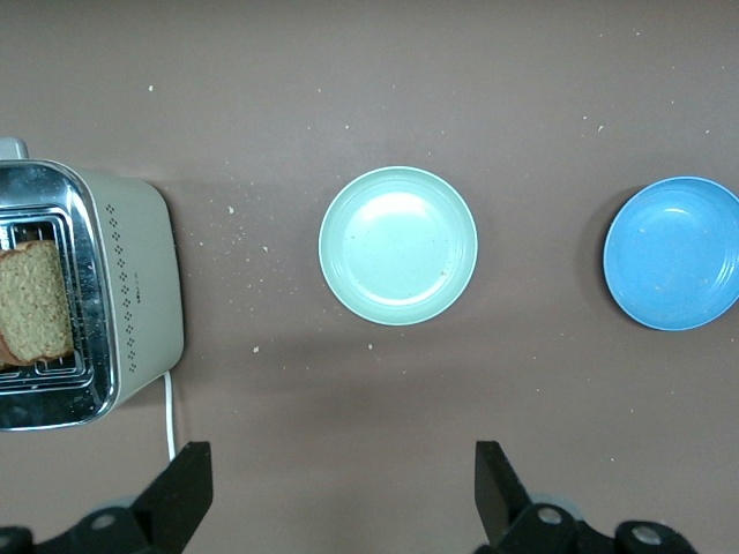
is the bread at x=35, y=306 left of the jaws
Return a boolean.
=> True
Robot self-check: advance 10 centimetres in gripper direction; still short of the bread at x=35, y=306? Return a boolean.
=> True
to reach the toaster at x=109, y=225 the gripper should move how much each direction in its frame
Roughly is fine.
=> Left: 24 centimetres / up: 9 centimetres / forward: 27 centimetres
